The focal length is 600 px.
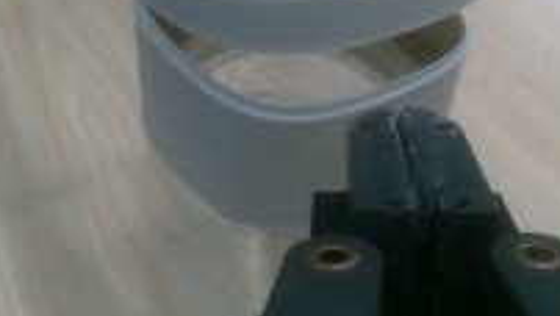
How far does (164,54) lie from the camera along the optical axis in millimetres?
132

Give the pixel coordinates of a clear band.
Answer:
(303, 73)

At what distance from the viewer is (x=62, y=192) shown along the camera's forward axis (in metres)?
0.238

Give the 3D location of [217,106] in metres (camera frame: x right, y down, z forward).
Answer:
(-0.012, -0.011, 0.124)

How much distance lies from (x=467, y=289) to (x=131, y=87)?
0.234 m

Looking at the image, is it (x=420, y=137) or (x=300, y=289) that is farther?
(x=420, y=137)

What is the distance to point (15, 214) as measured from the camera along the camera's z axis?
0.230 metres

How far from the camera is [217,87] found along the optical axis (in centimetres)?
12.3

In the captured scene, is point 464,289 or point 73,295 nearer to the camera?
point 464,289

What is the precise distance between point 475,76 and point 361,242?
25.5cm

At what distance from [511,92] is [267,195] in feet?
0.722

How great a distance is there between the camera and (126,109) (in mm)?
275

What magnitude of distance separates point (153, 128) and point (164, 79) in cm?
2.2

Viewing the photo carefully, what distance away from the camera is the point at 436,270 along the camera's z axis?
0.076m

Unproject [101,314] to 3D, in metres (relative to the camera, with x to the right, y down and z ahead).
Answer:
(-0.056, 0.050, 0.203)

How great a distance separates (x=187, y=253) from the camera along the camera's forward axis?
0.722ft

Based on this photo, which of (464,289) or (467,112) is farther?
(467,112)

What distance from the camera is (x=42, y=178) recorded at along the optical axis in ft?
0.799
